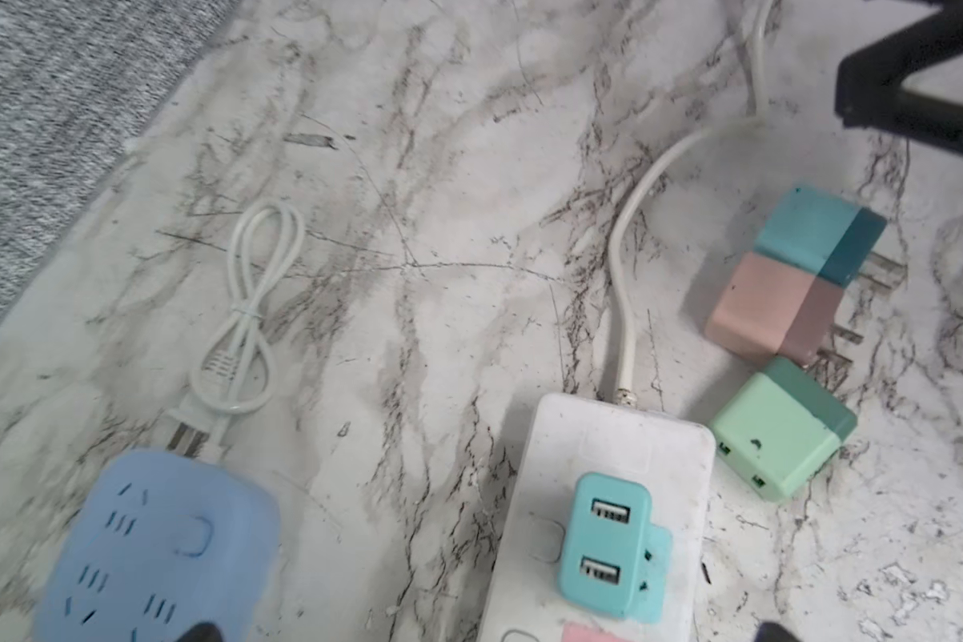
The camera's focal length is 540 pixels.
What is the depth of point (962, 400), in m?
0.23
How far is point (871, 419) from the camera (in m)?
0.24
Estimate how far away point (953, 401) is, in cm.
23.4
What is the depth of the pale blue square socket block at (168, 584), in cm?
25.0
